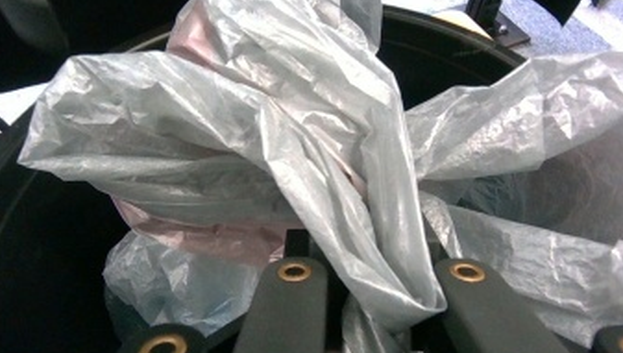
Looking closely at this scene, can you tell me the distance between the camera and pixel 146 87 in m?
0.096

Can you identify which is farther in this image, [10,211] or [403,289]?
[10,211]

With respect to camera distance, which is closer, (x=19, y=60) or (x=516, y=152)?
(x=516, y=152)

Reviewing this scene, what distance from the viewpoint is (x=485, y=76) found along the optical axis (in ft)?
0.606

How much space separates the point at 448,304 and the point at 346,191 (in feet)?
0.103

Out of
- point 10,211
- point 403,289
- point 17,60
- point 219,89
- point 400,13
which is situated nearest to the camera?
point 403,289

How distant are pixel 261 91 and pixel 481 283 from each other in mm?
68

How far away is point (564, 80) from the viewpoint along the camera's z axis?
0.346 feet

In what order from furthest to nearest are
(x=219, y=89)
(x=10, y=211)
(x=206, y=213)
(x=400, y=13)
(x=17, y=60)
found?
(x=17, y=60), (x=400, y=13), (x=10, y=211), (x=206, y=213), (x=219, y=89)

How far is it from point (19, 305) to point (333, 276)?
137 millimetres

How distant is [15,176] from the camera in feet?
0.510

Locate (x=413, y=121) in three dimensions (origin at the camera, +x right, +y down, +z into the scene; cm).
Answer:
(2.8, -1.5, 11.2)

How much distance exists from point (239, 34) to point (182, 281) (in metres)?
0.092

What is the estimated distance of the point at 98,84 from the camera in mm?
99

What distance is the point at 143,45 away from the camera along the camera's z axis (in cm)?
17.9

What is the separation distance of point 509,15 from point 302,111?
1.844 meters

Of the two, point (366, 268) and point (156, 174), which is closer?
point (366, 268)

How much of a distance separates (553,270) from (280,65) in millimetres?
88

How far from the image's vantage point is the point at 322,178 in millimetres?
90

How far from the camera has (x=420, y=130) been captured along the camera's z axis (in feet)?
0.353

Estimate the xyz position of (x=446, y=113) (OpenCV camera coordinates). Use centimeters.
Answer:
(3.7, -1.7, 11.0)

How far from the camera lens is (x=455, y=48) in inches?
7.40

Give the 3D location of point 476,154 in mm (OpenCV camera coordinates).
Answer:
(40, -5, 96)
